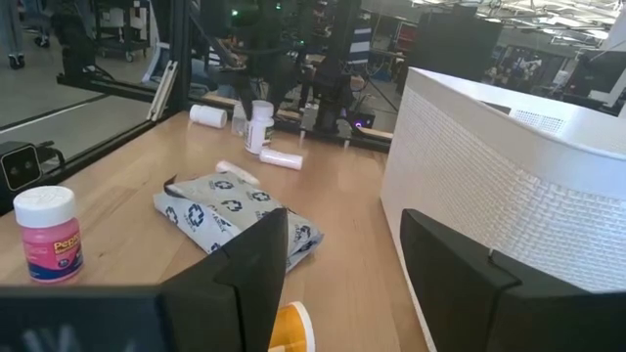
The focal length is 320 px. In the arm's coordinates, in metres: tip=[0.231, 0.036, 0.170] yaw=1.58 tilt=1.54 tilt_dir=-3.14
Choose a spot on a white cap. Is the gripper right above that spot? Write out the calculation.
White cap: pixel (44, 204)
Where the gripper would land: below the picture
Offset right in the picture ≈ -0.208 m
Offset up in the picture ≈ 0.129 m
Picture right, in the arm's axes = (cos(yaw), sin(yaw)) = (cos(1.58), sin(1.58)) = (-0.009, 1.000)
Picture up, in the arm's axes = (-sin(yaw), cos(yaw)) = (-1.000, -0.009)
Move = offset right × picture right + offset up × picture up = -0.208 × (-0.009, 1.000) + 0.129 × (-1.000, -0.009) = (-0.127, -0.209) m
Target = tip + move = (0.231, 0.036) + (-0.127, -0.209) = (0.104, -0.173) m
Distance to move = √((-0.127)² + (-0.209)²) = 0.245 m
Lined up (within 0.02 m)? 0.245 ≥ 0.02, so no
